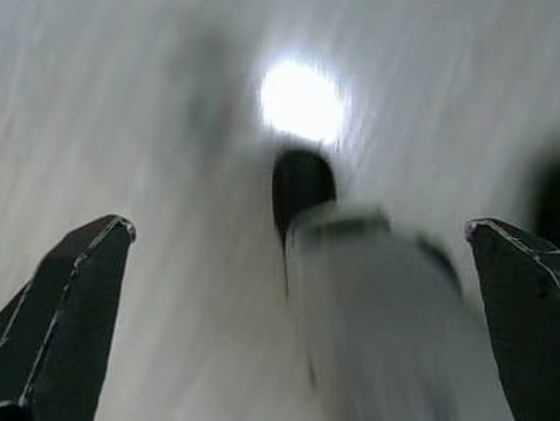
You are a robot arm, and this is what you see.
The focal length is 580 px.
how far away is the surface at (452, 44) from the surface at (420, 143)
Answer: roughly 10.8 cm
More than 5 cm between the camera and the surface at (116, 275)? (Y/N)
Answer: Y
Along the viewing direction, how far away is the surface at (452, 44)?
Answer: roughly 58.4 cm
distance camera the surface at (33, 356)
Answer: roughly 7.2 cm
